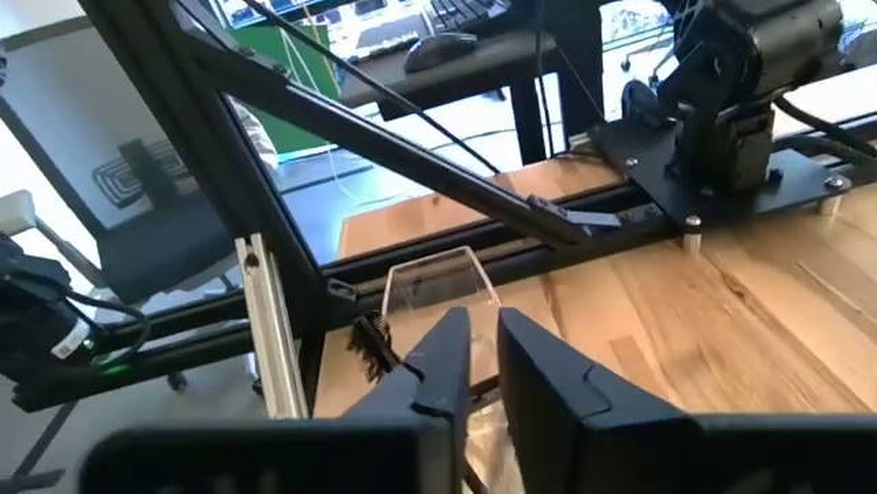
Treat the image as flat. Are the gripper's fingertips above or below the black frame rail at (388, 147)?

below

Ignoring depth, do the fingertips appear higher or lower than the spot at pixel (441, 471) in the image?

higher

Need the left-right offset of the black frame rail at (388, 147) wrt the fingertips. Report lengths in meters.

left: 0.050 meters

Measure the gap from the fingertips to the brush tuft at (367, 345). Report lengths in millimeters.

approximately 250 millimeters

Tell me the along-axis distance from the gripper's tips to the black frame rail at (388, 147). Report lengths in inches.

approximately 7.8 inches

